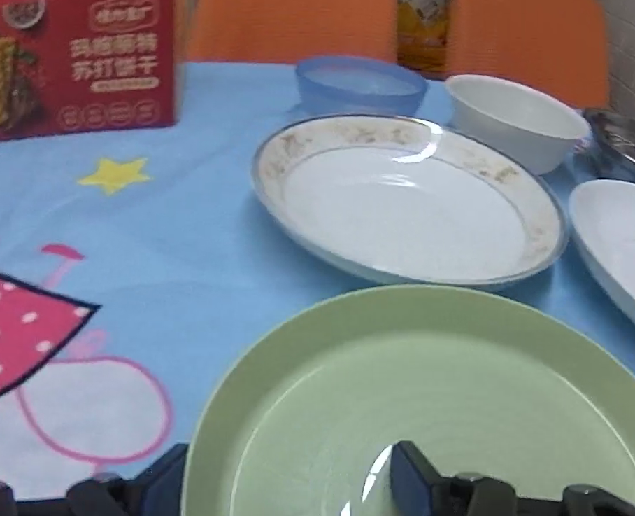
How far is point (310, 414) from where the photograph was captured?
0.161 m

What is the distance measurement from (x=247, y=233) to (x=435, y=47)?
1.143 meters

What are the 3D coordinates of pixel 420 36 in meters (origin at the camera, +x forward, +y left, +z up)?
(1.208, -0.251, 0.559)

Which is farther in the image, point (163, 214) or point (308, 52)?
point (308, 52)

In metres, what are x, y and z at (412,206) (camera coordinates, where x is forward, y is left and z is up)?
(0.315, -0.058, 0.032)

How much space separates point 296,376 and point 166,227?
5.55 inches

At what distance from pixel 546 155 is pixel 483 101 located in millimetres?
92

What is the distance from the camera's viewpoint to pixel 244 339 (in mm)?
215

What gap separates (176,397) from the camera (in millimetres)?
188

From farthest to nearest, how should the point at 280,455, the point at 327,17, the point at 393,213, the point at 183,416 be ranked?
1. the point at 327,17
2. the point at 393,213
3. the point at 183,416
4. the point at 280,455

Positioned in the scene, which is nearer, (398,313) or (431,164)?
(398,313)

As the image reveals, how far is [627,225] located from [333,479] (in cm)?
28.8

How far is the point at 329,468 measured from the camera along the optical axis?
5.93 inches

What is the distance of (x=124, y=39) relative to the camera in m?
0.327

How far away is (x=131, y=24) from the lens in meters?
0.321

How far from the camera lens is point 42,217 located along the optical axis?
273 millimetres

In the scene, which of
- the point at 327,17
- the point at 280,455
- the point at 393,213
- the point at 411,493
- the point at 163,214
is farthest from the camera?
the point at 327,17

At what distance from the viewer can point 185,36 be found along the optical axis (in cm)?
39.7

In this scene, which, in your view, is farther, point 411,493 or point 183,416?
point 183,416

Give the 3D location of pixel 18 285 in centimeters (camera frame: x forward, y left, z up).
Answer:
(22.7, 14.7, -0.9)

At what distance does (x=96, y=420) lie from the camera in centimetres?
17.5

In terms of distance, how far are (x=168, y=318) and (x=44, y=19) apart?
24.8 centimetres

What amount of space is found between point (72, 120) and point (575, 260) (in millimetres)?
362
